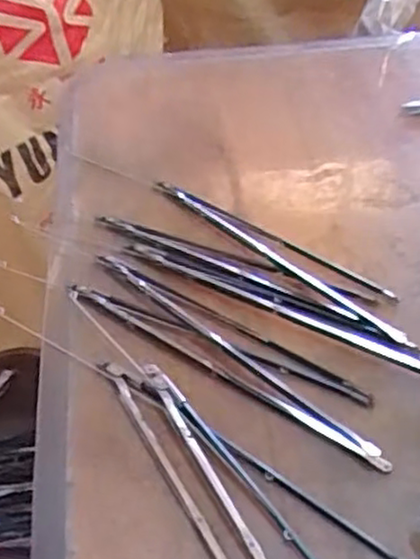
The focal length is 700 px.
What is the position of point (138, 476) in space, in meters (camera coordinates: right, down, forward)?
(-0.030, 0.083, 0.292)

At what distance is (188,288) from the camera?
0.370 metres

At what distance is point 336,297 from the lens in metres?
0.356

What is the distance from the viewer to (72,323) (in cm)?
35.4

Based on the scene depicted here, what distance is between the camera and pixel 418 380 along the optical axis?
12.42 inches

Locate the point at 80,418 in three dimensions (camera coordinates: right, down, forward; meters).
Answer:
(-0.058, 0.063, 0.316)

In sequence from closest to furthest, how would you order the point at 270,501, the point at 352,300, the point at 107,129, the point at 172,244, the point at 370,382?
the point at 270,501 < the point at 370,382 < the point at 352,300 < the point at 172,244 < the point at 107,129

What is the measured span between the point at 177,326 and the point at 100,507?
9.9 cm

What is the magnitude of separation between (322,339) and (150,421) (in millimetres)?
92

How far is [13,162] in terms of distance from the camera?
773 millimetres

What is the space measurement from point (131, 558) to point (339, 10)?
785mm

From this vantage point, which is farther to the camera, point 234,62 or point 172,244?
point 234,62

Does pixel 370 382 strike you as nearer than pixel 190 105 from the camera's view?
Yes

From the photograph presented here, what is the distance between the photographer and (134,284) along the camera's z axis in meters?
0.375

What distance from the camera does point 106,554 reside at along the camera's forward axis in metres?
0.272

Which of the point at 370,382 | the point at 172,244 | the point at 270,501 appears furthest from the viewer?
the point at 172,244

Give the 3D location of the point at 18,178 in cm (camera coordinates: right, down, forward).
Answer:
(-20.6, -10.8, 77.9)

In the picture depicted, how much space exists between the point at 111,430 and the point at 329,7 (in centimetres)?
73.2

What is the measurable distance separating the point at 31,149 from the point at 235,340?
0.511 meters

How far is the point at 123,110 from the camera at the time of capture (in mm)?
511

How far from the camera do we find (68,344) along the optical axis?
34.5 cm

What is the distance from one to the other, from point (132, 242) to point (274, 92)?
0.616 ft

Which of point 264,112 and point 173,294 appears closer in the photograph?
point 173,294
